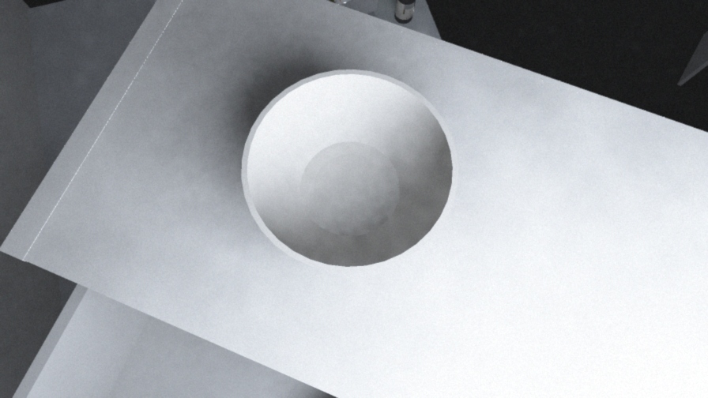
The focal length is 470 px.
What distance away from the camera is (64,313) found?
0.992 ft

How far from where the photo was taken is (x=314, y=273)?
266 millimetres

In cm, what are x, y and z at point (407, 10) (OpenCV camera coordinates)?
(11.9, -42.1, 105.2)

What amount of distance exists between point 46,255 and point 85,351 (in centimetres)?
10.2

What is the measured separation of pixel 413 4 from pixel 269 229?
94.3cm

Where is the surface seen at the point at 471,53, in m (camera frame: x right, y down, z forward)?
(0.077, -0.096, 0.309)

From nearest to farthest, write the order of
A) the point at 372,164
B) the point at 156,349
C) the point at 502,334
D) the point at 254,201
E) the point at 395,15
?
the point at 254,201
the point at 502,334
the point at 372,164
the point at 156,349
the point at 395,15

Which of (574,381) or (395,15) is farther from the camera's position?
(395,15)

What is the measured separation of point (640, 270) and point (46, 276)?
96.6 centimetres

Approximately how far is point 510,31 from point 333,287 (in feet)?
6.554

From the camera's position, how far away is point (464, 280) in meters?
0.266

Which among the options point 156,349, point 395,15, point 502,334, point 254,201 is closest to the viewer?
point 254,201

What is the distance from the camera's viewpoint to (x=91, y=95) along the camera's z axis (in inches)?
40.75

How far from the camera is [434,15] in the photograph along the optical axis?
2.005 m

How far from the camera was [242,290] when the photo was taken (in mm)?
263

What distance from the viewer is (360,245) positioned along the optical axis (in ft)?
0.853

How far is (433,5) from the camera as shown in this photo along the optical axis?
202.0cm

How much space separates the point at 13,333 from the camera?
754 mm

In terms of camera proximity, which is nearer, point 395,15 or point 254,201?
point 254,201

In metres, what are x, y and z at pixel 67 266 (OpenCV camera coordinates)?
(-0.162, 0.038, 0.266)

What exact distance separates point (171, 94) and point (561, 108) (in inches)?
9.74

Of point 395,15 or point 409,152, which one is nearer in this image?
point 409,152
